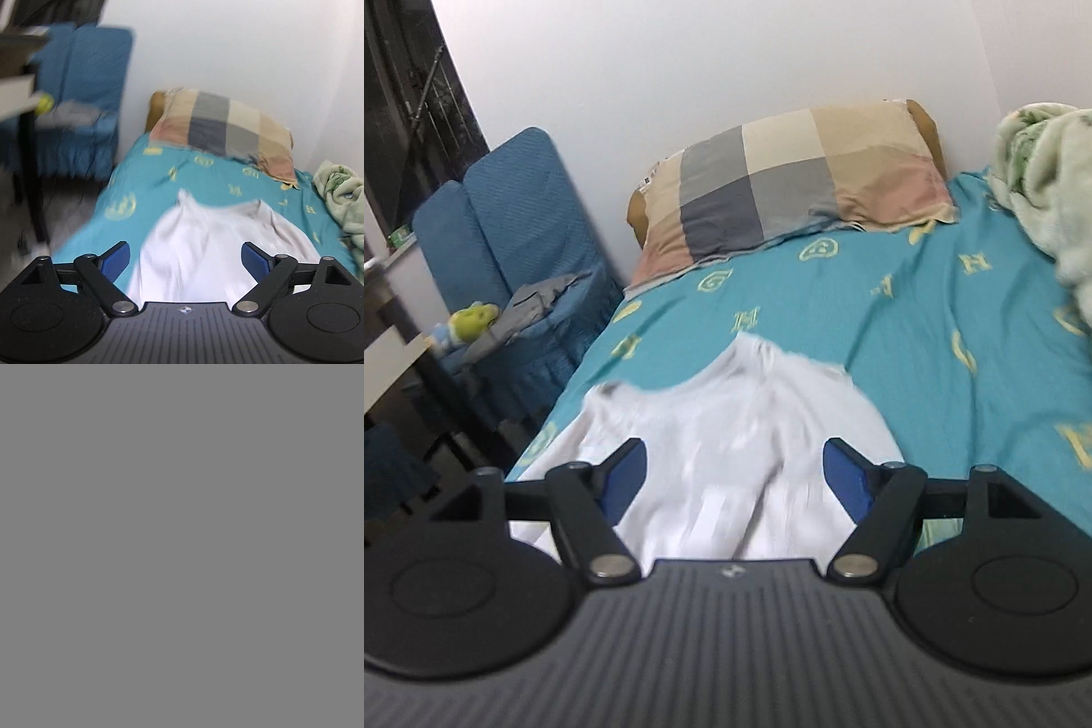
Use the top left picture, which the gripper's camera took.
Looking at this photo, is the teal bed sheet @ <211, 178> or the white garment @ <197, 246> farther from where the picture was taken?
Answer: The teal bed sheet is further away.
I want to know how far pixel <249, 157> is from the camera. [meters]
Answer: Close to 0.916 m.
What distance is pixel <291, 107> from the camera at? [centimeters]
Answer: Maybe 115.1 cm.
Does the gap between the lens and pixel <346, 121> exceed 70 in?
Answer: No
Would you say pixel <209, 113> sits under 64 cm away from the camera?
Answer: No
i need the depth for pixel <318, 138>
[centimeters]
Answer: Roughly 124.3 cm.
